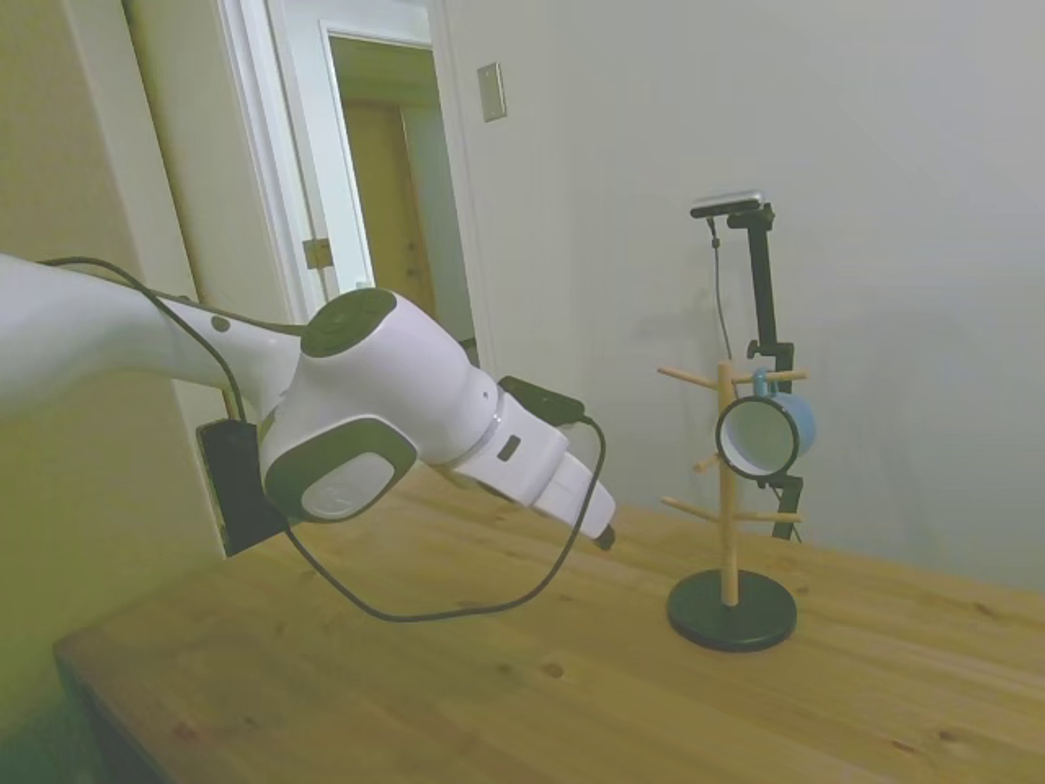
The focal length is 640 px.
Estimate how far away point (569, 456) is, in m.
0.497
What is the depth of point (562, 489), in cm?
49.1
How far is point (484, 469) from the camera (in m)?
0.490
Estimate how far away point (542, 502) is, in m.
0.487
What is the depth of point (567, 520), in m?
0.497
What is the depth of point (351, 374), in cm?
42.3
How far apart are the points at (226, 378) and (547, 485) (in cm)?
27.1
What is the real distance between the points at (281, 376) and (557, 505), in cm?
23.8
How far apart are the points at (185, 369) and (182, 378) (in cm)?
0.9
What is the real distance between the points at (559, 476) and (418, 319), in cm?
16.1
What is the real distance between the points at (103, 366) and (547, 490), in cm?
32.3
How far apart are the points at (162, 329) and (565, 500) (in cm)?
32.2
